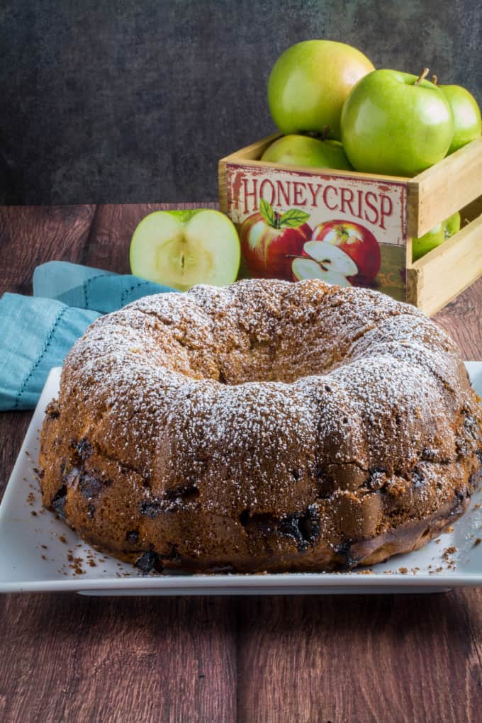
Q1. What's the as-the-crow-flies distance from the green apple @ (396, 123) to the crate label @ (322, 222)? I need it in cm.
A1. Roughly 8.7 cm.

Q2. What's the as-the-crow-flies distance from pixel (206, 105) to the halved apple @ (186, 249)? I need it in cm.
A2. Roughly 34.7 cm.

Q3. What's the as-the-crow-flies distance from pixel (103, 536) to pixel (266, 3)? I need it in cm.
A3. Roughly 69.9 cm.

